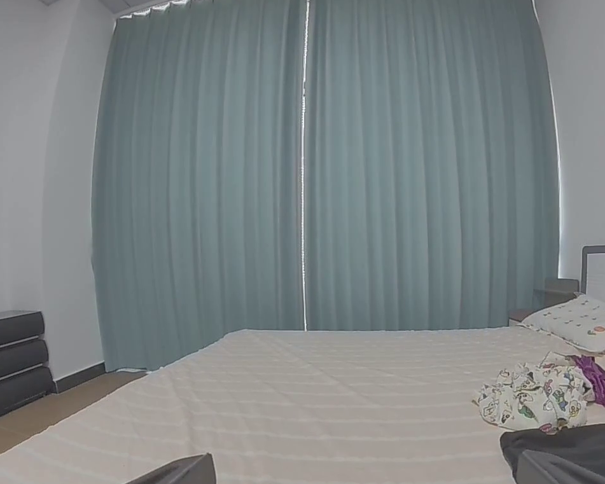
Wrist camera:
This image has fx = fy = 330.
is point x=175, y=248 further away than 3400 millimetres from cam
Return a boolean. false
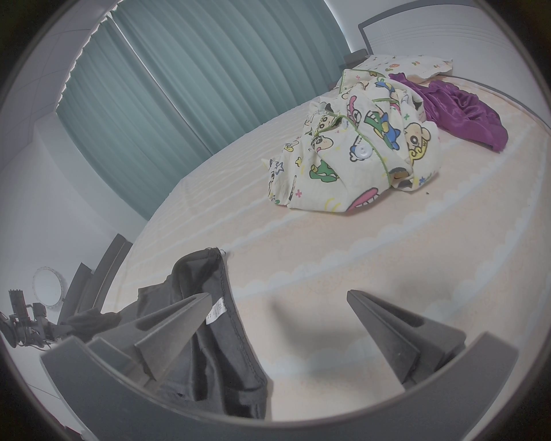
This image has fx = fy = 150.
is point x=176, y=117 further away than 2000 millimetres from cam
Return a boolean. false
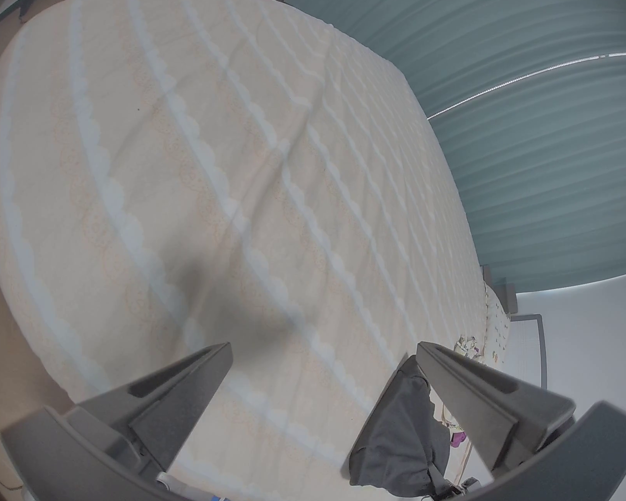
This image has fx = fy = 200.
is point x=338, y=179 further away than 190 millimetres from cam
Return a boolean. true
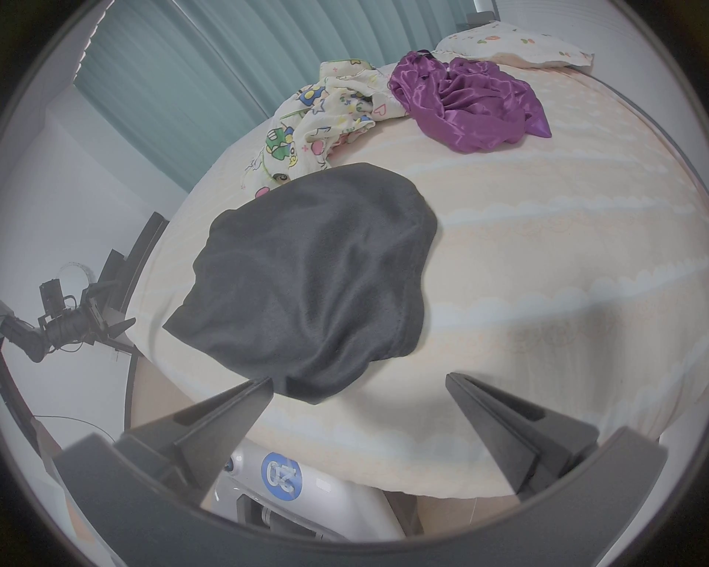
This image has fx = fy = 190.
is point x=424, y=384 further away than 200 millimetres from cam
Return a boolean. false
